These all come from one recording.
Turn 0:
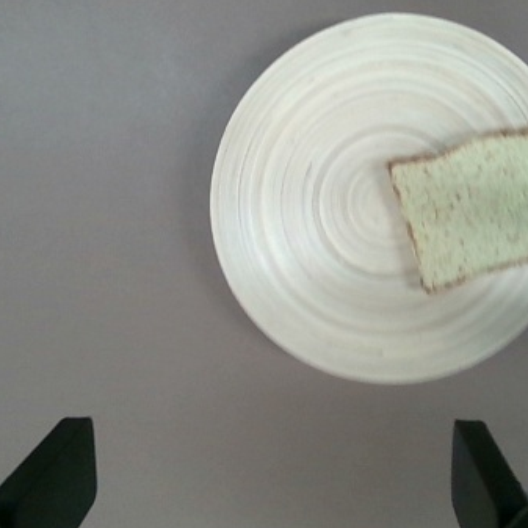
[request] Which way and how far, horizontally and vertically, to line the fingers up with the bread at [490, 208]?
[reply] Right 156 mm, up 47 mm
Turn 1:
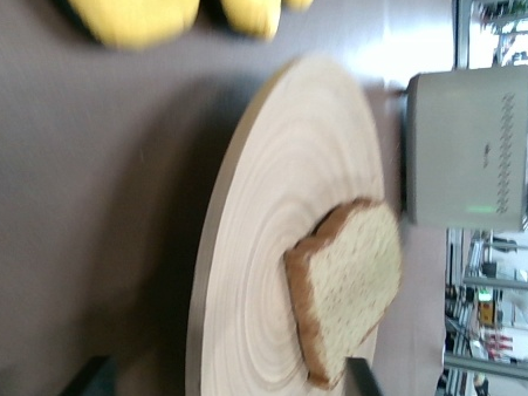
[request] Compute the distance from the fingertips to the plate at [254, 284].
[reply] Approx. 115 mm
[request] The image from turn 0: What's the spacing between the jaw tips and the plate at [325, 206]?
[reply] Approx. 371 mm
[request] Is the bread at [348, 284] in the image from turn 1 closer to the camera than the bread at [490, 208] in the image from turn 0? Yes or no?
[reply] Yes
